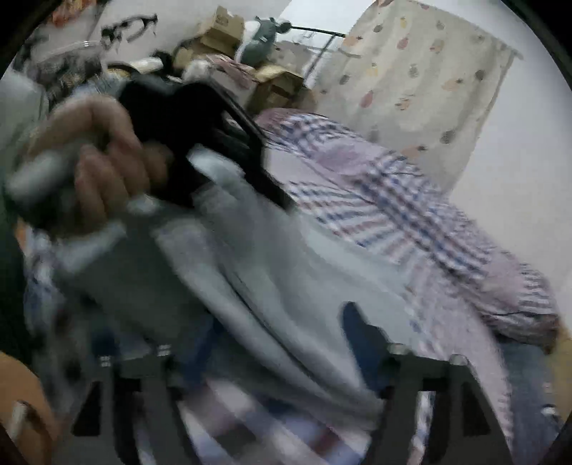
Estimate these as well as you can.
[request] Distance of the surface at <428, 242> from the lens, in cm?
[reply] I'd say 70.1 centimetres.
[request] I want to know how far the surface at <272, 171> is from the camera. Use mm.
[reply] It's about 625 millimetres away.
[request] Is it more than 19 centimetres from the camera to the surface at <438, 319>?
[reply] Yes.
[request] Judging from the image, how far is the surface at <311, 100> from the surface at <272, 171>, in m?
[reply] Roughly 1.176 metres.
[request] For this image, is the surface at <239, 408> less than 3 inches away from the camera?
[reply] No.
